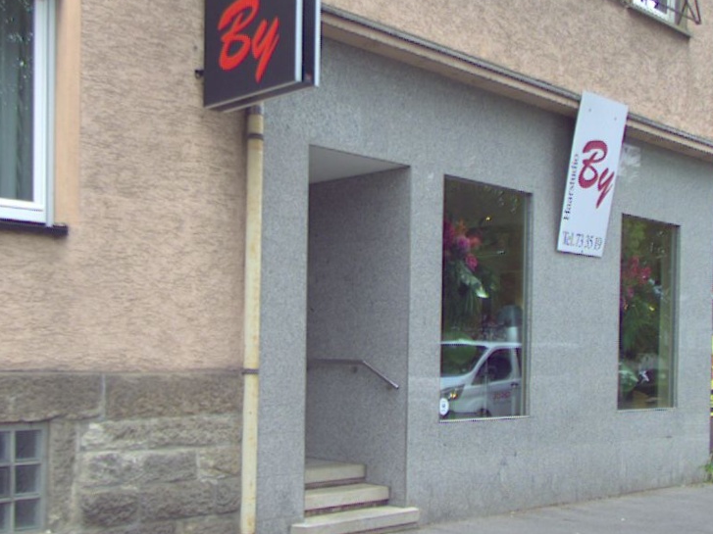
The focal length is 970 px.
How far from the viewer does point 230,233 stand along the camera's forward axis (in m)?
6.87

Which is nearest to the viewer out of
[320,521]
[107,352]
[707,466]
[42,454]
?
[42,454]

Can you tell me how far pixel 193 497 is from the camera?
643 cm

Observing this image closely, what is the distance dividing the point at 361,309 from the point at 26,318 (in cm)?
362

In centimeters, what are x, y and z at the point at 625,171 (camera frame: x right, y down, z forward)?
(281, -95, 1110)

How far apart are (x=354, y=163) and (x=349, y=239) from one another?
27.5 inches

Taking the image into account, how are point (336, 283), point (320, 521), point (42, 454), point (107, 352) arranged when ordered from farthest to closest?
point (336, 283)
point (320, 521)
point (107, 352)
point (42, 454)

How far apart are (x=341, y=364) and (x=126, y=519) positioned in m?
3.12

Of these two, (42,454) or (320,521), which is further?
(320,521)

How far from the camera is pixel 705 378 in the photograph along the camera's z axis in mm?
12368

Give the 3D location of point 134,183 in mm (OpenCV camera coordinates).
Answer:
(-1450, -524, 6280)

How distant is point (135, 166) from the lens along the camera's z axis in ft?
20.6

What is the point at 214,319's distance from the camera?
265 inches

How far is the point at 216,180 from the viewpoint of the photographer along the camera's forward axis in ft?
22.3

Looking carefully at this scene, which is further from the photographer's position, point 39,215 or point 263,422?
point 263,422

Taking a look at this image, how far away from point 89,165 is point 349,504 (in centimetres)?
348

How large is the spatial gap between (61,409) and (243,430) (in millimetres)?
1517

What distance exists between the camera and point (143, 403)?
6173 mm

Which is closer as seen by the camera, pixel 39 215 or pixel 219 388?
pixel 39 215

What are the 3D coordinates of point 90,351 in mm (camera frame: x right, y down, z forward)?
(-1679, 505, 5974)

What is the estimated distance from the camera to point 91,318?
599 centimetres

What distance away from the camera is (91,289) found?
236 inches

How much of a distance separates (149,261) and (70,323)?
0.72 meters
